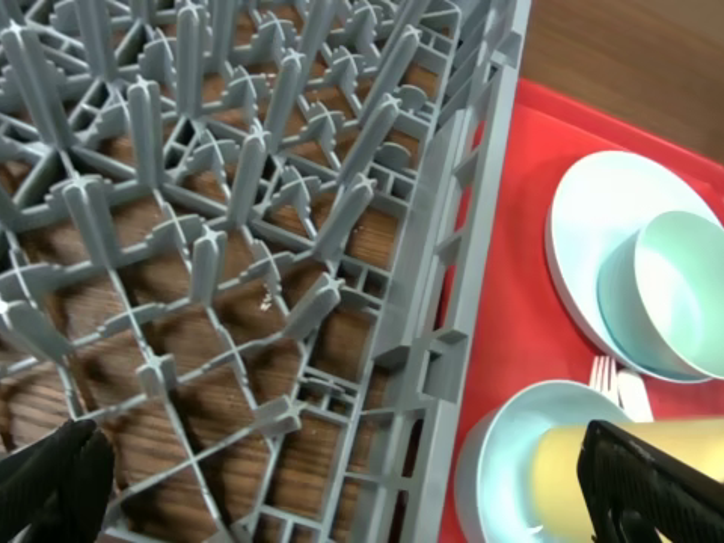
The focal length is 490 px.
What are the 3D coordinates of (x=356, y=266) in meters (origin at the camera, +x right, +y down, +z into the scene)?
(-0.003, -0.003, 0.287)

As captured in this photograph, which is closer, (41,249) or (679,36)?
(41,249)

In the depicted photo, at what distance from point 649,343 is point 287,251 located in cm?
23.5

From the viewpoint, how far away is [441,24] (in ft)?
1.247

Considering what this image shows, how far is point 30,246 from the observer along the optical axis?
24.6 centimetres

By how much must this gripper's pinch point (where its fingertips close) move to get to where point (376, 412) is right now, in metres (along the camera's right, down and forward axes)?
(0.011, 0.036, 0.148)

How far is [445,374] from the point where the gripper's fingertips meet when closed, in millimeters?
116

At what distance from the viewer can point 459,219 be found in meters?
0.261

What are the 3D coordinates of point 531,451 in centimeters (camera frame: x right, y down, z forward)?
(9.0, 9.6, 26.2)

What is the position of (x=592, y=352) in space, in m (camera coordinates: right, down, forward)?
(0.160, 0.056, 0.344)

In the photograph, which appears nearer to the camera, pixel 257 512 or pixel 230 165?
pixel 257 512

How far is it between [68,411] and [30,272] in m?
0.068

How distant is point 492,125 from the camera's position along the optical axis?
0.249 m

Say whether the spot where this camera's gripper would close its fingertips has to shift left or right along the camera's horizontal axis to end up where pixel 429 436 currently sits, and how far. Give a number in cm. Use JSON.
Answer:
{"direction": "right", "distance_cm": 2.9}

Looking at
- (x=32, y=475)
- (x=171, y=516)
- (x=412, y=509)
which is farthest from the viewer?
(x=171, y=516)

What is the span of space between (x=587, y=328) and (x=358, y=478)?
187 mm

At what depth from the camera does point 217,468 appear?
240mm

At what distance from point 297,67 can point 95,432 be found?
19.1 centimetres

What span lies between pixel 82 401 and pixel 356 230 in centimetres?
17.7

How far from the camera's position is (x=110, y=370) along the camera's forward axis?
0.240m

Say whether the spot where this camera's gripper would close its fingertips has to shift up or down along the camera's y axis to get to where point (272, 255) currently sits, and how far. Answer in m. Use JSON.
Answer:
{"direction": "up", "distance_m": 0.042}

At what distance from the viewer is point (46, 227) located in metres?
0.252

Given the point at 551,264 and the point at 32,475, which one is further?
the point at 551,264

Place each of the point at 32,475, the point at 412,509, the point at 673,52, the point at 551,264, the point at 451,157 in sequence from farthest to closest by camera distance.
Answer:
the point at 673,52
the point at 551,264
the point at 451,157
the point at 412,509
the point at 32,475

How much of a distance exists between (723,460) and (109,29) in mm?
357

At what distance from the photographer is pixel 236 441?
24.6cm

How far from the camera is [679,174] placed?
444mm
